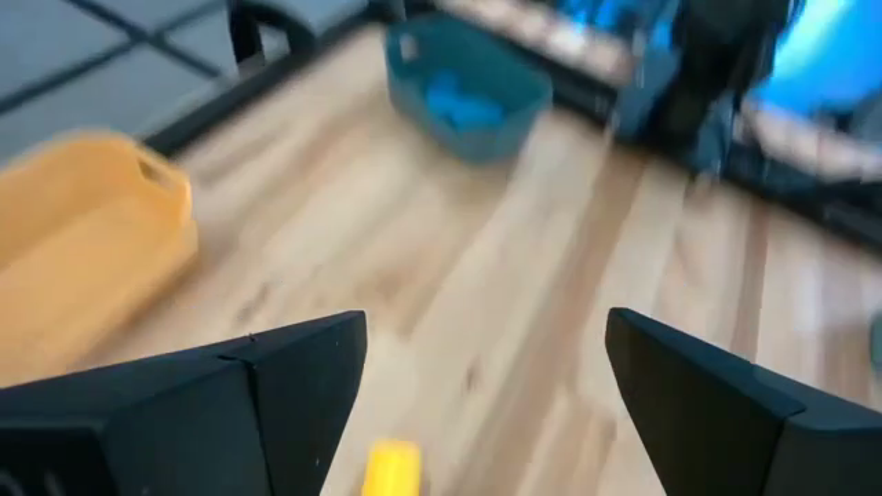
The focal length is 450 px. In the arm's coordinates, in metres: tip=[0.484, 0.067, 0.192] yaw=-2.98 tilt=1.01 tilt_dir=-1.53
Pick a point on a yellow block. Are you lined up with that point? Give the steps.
Yellow block: pixel (393, 470)
Spot straight below the gripper: (411, 471)
Error right in the picture ≈ -0.009 m
Error up in the picture ≈ 0.000 m
Picture right, in the arm's axes = (cos(yaw), sin(yaw)) = (cos(-2.98), sin(-2.98)) = (-0.987, -0.161)
Picture up, in the arm's axes = (-sin(yaw), cos(yaw)) = (0.161, -0.987)
Move = error right * picture right + error up * picture up = -0.009 * (-0.987, -0.161) + 0.000 * (0.161, -0.987) = (0.009, 0.001) m
Goal = tip + move = (0.484, 0.067) + (0.009, 0.001) = (0.493, 0.068) m
Distance to move = sqrt(0.009^2 + 0.001^2) = 0.009 m
Lined up (within 0.02 m)? 0.009 < 0.02, so yes
